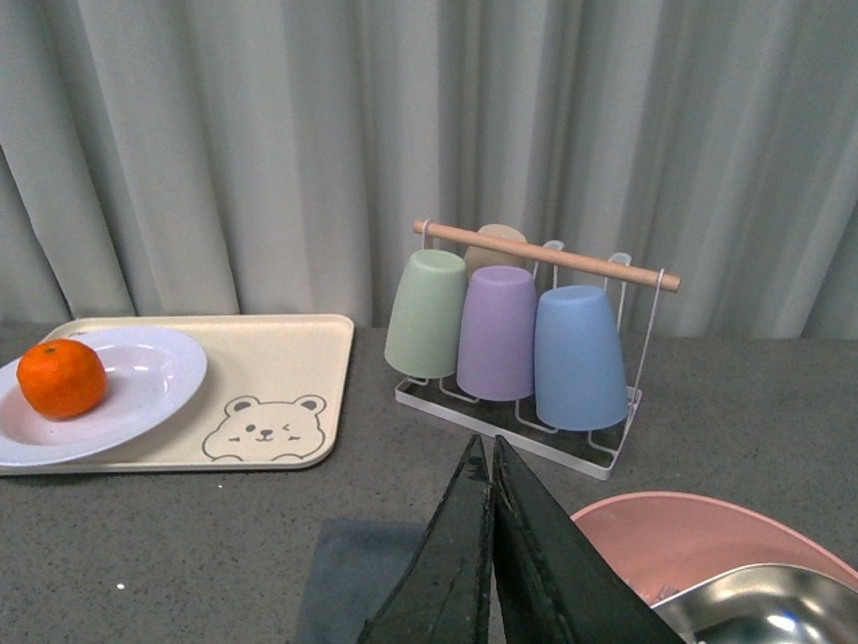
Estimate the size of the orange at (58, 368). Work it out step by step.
Real size ≈ 7.8 cm
Edge pixels: (50, 341), (74, 415)
Apparent size = √((74 − 50)² + (415 − 341)²) = 78 px
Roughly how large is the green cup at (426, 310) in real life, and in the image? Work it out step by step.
Real size ≈ 12.2 cm
Edge pixels: (418, 377), (434, 250)
Apparent size = √((434 − 418)² + (377 − 250)²) = 128 px
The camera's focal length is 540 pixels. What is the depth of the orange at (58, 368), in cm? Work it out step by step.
Depth = focal length × real size ÷ apparent size = 540 × 7.8 ÷ 78 = 54.0 cm
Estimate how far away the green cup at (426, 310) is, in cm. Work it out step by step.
Depth = focal length × real size ÷ apparent size = 540 × 12.2 ÷ 128 = 51.5 cm
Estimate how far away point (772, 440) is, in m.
0.519
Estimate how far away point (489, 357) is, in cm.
46.3
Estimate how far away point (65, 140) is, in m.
0.591
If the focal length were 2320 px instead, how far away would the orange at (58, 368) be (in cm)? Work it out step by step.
Depth = focal length × real size ÷ apparent size = 2320 × 7.8 ÷ 78 = 232.0 cm
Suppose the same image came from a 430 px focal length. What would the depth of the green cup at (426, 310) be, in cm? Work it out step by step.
Depth = focal length × real size ÷ apparent size = 430 × 12.2 ÷ 128 = 41.0 cm
